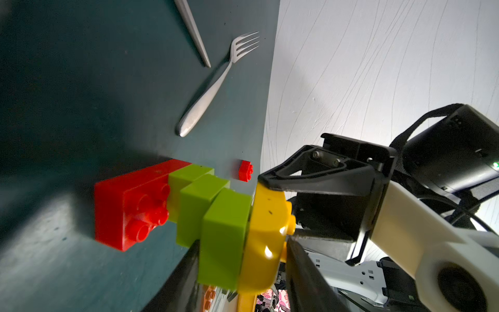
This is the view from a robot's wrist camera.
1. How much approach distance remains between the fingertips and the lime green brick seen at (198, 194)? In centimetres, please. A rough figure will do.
1 centimeter.
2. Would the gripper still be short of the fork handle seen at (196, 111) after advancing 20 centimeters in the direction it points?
No.
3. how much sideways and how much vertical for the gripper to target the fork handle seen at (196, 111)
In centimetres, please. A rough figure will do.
Left 5 centimeters; up 5 centimeters.
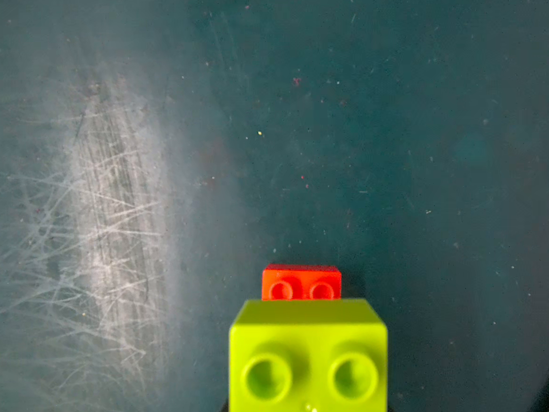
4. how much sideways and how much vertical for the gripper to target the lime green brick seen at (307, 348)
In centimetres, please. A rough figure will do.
Right 0 centimeters; up 4 centimeters.
